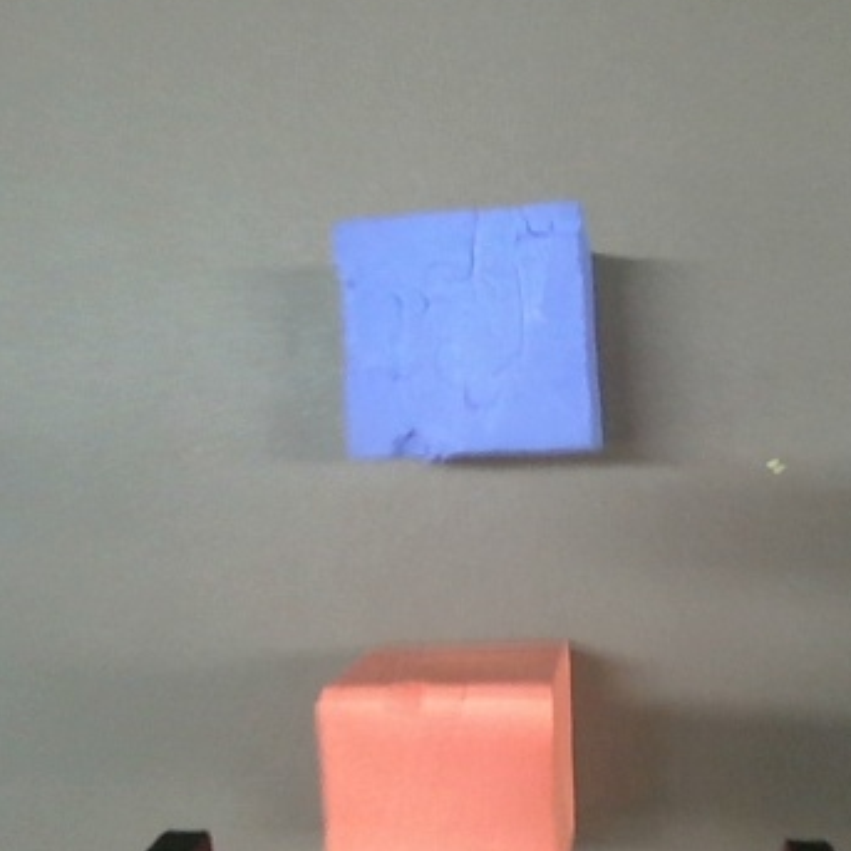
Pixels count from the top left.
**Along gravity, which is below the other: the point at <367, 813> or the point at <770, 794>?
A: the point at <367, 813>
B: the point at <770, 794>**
B: the point at <770, 794>

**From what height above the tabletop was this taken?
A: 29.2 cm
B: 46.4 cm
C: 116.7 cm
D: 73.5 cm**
A: 29.2 cm

